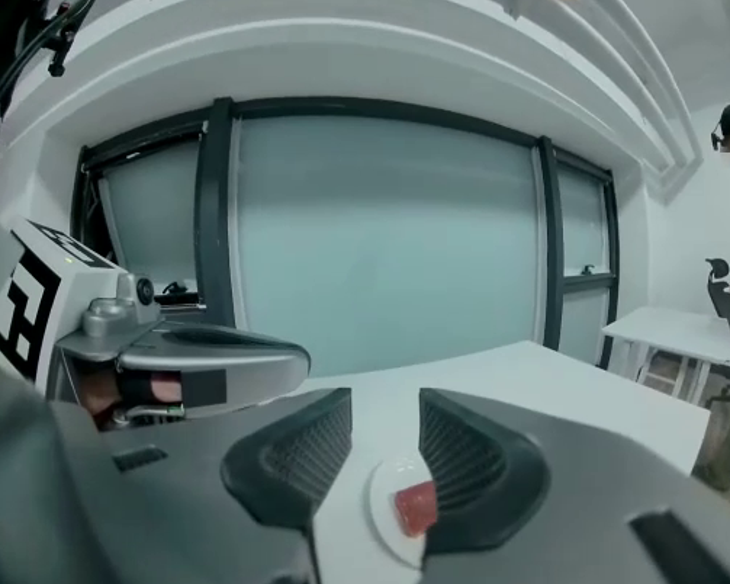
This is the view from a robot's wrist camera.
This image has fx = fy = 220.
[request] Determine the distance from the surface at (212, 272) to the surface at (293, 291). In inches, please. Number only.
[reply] 12.7
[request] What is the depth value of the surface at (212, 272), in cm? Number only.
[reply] 74.0
